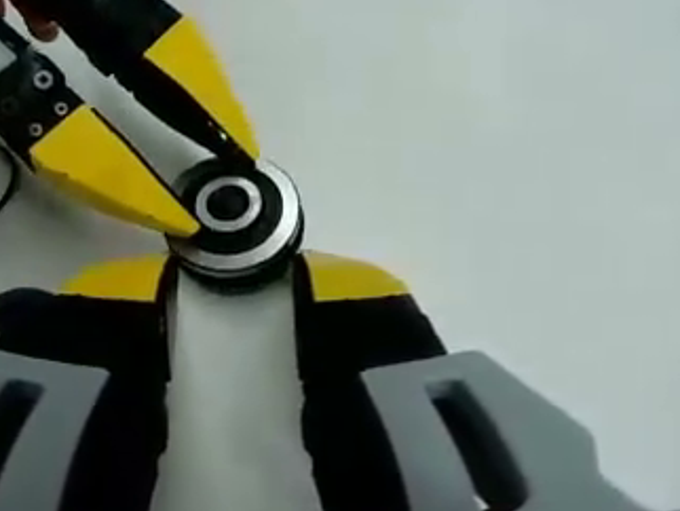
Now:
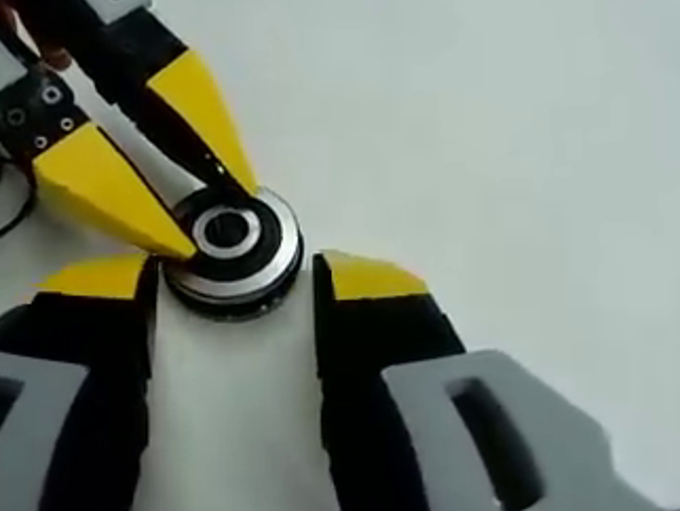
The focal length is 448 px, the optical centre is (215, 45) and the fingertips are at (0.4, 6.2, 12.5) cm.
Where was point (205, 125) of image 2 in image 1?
[206, 93]
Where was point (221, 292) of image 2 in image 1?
[224, 266]
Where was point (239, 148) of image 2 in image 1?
[241, 114]
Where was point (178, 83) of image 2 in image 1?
[175, 52]
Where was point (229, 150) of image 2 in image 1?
[231, 117]
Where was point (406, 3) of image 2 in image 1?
out of view
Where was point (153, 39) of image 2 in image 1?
[146, 8]
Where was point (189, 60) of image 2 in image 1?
[184, 27]
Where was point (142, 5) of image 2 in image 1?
out of view
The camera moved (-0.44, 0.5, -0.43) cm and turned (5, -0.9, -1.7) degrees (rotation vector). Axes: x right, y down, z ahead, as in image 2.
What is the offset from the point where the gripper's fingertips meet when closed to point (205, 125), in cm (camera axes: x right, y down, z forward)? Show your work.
Match in image 1: (206, 93)
Lens distortion: small
Corrected for the turn = (206, 93) rotated by (-5, 0.9, 1.7) degrees = (211, 133)
Disparity in y = 133 − 125 = 8 px, too small to triangulate
Estimated depth ≈ 13.2 cm
Right of the camera = (x − centre x) × depth / focal length = (205 − 215) × 13.2 / 448 = -0.3 cm
Down from the camera = (y − centre y) × depth / focal length = (125 − 45) × 13.2 / 448 = 2.4 cm
Offset = (right, down, depth) − fingertips = (-0.3, 2.4, 13.2) − (0.4, 6.2, 12.5) = (-0.7, -3.8, 0.7) cm
Between the fingers? no
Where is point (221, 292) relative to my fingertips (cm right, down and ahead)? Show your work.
Match in image 1: (224, 266)
Lens distortion: too large to triangulate
Estimated depth ≈ 10.9 cm
Right of the camera ≈ 0.2 cm
Down from the camera ≈ 6.8 cm
Offset = (right, down, depth) − fingertips = (0.2, 6.8, 10.9) − (0.4, 6.2, 12.5) = (-0.2, 0.6, -1.6) cm
Between the fingers? yes
